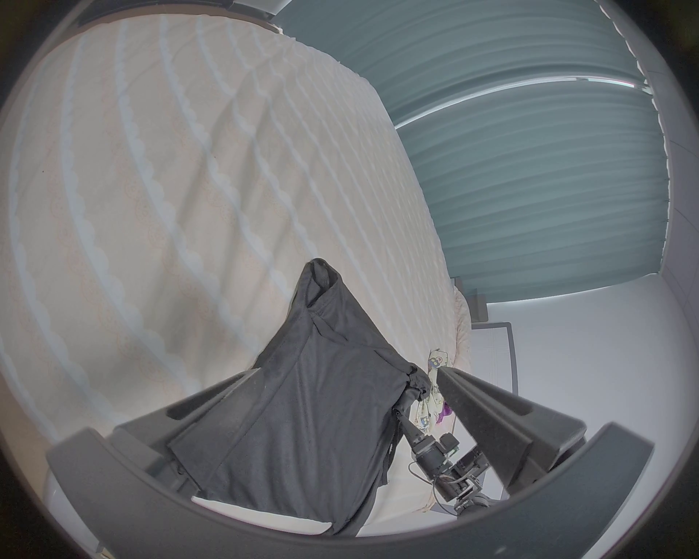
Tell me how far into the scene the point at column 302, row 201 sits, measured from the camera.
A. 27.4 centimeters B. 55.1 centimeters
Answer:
A
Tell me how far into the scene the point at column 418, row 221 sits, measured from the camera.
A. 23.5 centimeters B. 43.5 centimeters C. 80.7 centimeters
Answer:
C
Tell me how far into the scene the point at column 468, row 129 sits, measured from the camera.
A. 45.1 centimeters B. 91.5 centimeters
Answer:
B
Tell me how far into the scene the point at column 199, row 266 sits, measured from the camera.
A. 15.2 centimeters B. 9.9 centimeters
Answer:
A
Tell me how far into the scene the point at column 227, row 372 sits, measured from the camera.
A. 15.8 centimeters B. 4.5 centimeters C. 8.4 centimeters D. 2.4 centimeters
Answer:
A
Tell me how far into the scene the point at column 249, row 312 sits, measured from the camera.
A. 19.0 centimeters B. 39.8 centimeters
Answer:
A
